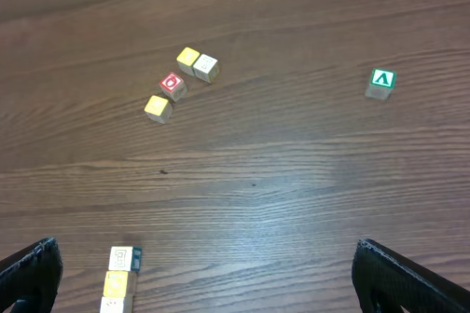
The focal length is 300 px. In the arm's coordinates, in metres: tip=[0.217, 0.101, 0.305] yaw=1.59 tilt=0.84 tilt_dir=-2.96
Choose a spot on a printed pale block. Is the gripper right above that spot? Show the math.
Printed pale block: at (206, 69)
Spot straight below the gripper: (252, 267)
Offset right in the picture ~ -0.054 m
Offset up in the picture ~ 0.293 m
Picture right, in the arm's axes = (cos(yaw), sin(yaw)) = (cos(1.59), sin(1.59)) = (-0.019, 1.000)
Picture up, in the arm's axes = (-sin(yaw), cos(yaw)) = (-1.000, -0.019)
Move = offset right * picture right + offset up * picture up = -0.054 * (-0.019, 1.000) + 0.293 * (-1.000, -0.019) = (-0.292, -0.060) m
Target = tip + move = (0.217, 0.101) + (-0.292, -0.060) = (-0.075, 0.041) m
Distance to move = sqrt((-0.292)**2 + (-0.060)**2) = 0.298 m
Lined up (within 0.02 m)? 0.298 >= 0.02, so no
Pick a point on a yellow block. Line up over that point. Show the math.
Yellow block: at (119, 280)
Spot straight below the gripper: (252, 267)
Offset right in the picture ~ -0.165 m
Offset up in the picture ~ -0.017 m
Picture right, in the arm's axes = (cos(yaw), sin(yaw)) = (cos(1.59), sin(1.59)) = (-0.019, 1.000)
Picture up, in the arm's axes = (-sin(yaw), cos(yaw)) = (-1.000, -0.019)
Move = offset right * picture right + offset up * picture up = -0.165 * (-0.019, 1.000) + (-0.017) * (-1.000, -0.019) = (0.020, -0.165) m
Target = tip + move = (0.217, 0.101) + (0.020, -0.165) = (0.237, -0.064) m
Distance to move = sqrt(0.020**2 + (-0.165)**2) = 0.166 m
Lined up already (within 0.02 m)? 0.166 >= 0.02, so no
